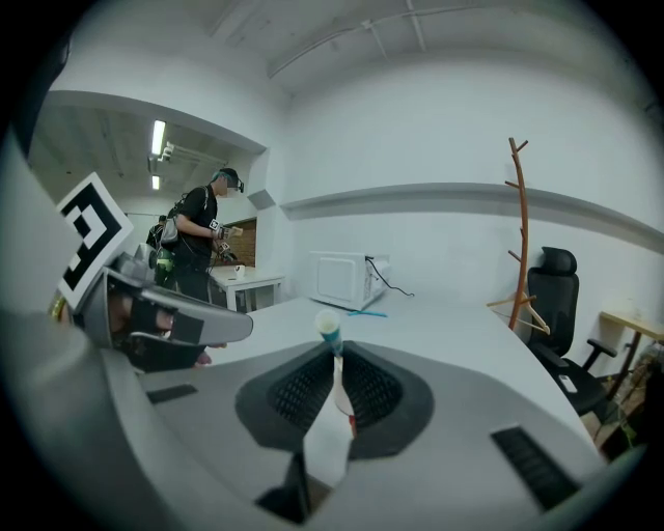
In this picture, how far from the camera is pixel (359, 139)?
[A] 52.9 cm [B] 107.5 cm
B

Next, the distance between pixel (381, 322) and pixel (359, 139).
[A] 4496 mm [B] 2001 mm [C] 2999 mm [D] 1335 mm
D

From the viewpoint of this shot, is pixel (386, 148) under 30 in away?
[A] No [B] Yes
A

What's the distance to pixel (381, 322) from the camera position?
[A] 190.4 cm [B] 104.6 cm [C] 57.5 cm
C

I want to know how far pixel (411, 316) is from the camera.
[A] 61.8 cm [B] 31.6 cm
A

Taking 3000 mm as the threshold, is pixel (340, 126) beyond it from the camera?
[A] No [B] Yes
A

